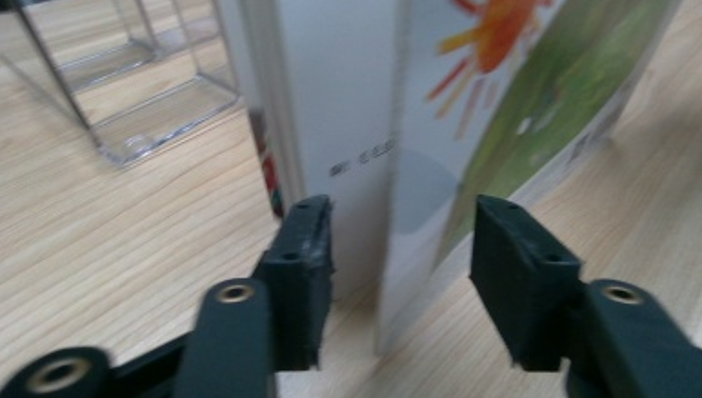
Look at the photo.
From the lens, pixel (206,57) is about 9.1 in away.
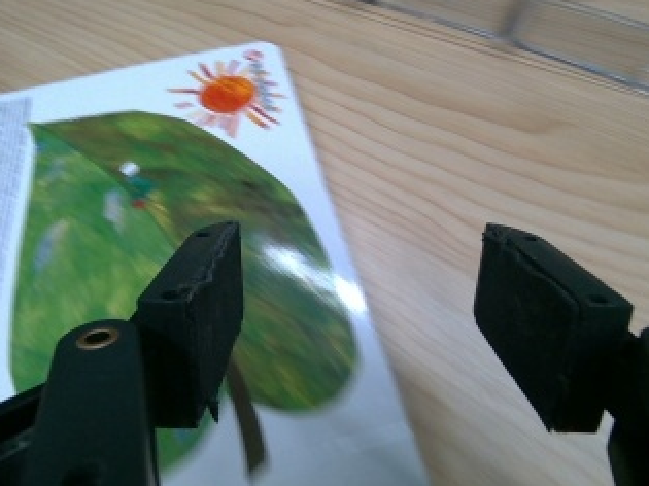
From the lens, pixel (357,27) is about 8.5 in away.
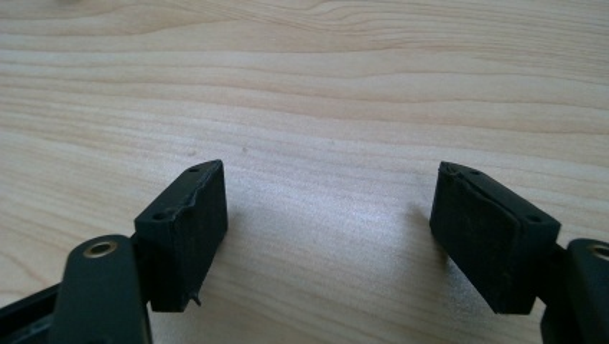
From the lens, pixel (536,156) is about 4.6 in away.
